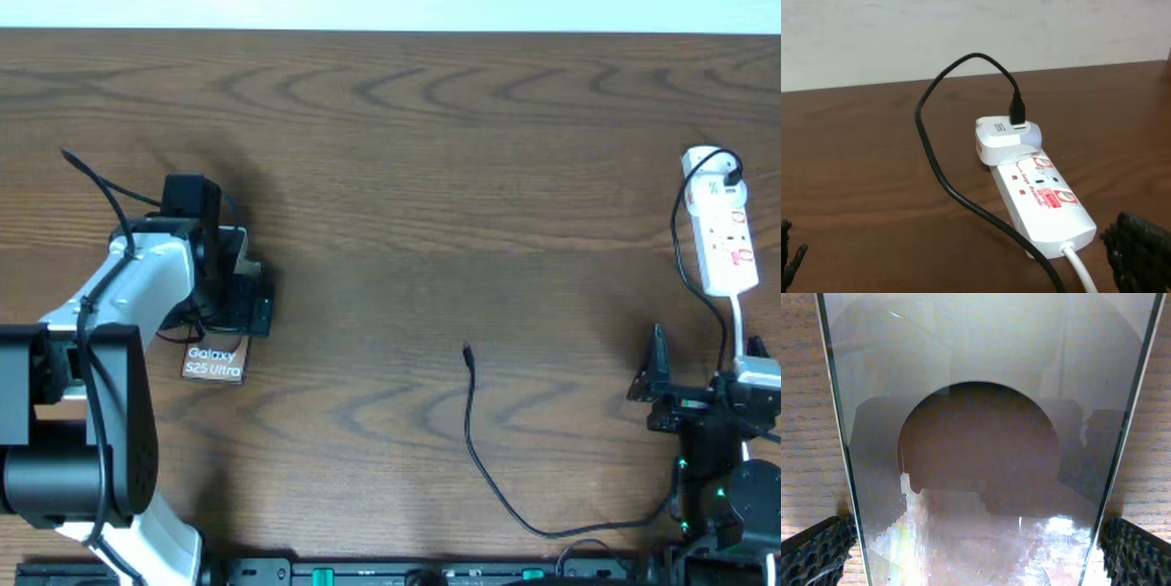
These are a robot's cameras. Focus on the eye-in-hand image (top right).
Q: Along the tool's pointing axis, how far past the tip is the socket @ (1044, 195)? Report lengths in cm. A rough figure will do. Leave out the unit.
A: 18
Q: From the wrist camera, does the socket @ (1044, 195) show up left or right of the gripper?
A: right
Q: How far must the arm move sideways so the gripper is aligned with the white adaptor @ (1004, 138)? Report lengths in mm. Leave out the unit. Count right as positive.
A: +65
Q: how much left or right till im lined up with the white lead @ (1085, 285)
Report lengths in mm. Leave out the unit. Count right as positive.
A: +108
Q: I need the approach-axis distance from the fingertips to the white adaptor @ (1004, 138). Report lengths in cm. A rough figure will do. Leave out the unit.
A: 23
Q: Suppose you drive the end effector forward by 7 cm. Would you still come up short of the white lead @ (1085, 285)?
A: yep
